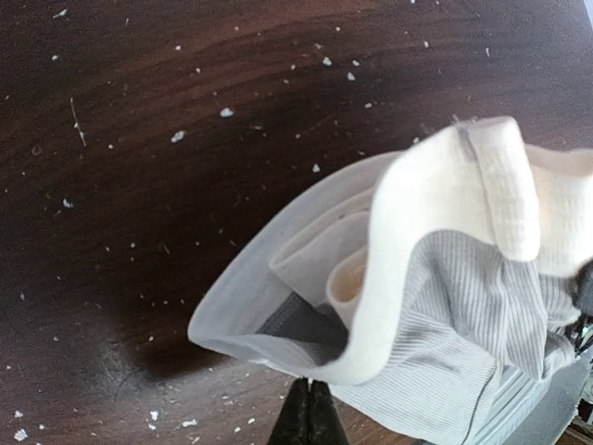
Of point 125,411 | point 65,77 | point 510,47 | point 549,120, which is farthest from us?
point 549,120

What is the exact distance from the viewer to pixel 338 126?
0.120 m

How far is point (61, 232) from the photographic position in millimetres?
84

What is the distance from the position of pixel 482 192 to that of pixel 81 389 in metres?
0.154

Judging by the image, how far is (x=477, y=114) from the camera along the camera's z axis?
15.5cm

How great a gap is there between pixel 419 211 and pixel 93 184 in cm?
10.0

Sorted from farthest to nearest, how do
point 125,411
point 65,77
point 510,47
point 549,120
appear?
point 549,120
point 510,47
point 125,411
point 65,77

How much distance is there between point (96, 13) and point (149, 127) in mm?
51

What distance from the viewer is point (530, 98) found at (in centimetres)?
18.1

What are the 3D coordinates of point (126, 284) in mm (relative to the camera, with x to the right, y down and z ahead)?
(-63, 18, 96)

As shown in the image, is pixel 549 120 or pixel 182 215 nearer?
pixel 182 215

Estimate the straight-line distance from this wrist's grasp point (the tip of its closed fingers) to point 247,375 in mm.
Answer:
38

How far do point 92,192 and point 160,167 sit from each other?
26 mm

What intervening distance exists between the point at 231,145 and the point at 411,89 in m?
0.090

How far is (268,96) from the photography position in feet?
0.350

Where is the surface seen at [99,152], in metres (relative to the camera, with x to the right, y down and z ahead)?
(-0.068, -0.026, 0.086)

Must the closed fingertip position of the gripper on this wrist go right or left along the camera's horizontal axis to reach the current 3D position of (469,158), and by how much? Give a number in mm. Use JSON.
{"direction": "right", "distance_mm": 39}

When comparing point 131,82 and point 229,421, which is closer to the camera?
point 131,82

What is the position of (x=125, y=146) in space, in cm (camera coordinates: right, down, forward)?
(-6.0, -2.8, 9.0)

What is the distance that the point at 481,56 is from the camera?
15.2 centimetres

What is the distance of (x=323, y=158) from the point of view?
0.120m

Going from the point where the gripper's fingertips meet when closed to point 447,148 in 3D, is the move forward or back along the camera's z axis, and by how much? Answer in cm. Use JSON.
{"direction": "back", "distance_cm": 2.5}

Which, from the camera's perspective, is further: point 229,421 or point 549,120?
point 549,120

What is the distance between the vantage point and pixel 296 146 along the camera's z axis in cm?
11.4

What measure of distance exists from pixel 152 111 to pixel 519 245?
118 mm

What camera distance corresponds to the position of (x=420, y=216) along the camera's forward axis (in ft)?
0.231

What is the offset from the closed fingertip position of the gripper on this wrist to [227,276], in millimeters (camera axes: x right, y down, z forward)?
(-29, -36, 16)
